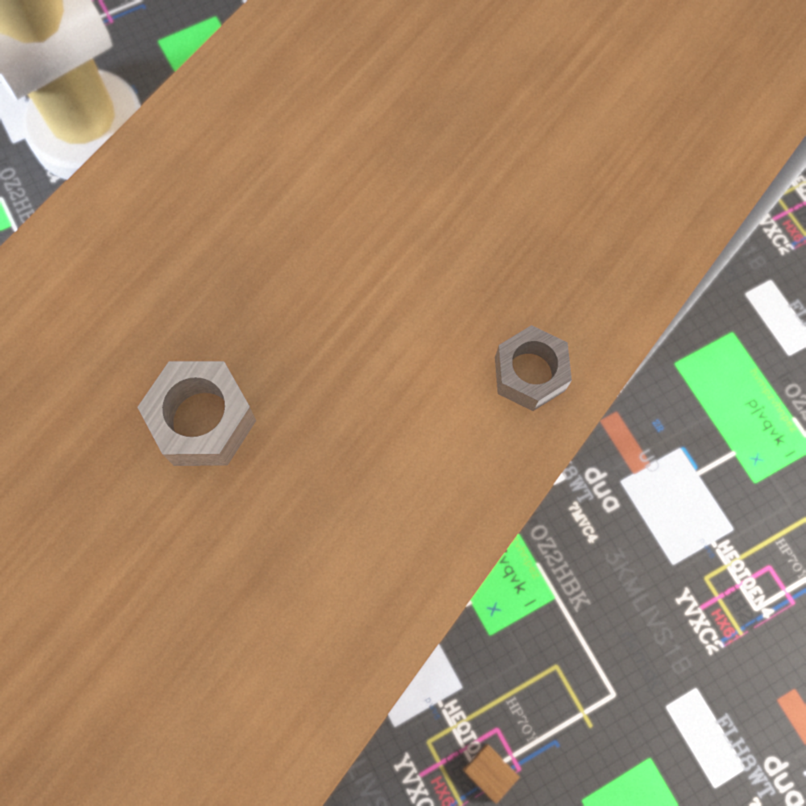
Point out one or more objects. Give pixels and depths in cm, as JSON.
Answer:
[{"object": "block", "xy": [491, 773], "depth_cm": 79.4}]

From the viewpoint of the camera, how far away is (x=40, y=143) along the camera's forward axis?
95.0 cm

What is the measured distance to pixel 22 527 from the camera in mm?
242

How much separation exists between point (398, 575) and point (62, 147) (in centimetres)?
85.5

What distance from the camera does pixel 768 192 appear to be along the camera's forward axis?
1.344 ft

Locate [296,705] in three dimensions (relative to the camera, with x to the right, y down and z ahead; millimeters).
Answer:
(-27, 77, 230)

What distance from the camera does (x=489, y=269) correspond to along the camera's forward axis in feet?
0.877

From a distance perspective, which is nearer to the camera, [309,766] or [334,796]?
[309,766]

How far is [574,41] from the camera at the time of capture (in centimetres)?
29.2

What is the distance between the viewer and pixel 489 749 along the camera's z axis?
31.47 inches

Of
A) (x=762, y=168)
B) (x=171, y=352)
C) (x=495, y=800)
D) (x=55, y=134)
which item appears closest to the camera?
(x=171, y=352)

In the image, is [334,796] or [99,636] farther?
[334,796]

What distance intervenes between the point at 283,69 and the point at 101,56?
33.47 inches

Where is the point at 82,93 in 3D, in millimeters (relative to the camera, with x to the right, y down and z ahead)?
(-317, -306, 888)

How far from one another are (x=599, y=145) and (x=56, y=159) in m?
0.809

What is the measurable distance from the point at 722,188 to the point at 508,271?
0.240 feet

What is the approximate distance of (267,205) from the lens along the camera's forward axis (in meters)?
0.272

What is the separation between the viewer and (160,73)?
3.348ft
